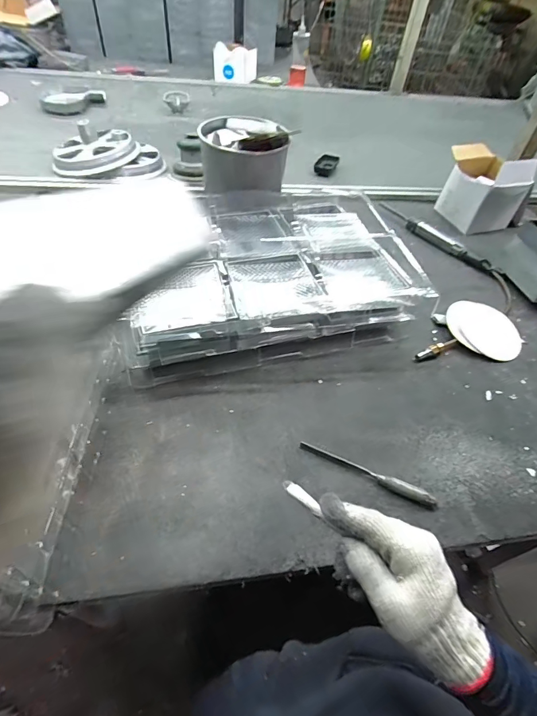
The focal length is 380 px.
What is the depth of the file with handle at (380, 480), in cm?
49.6
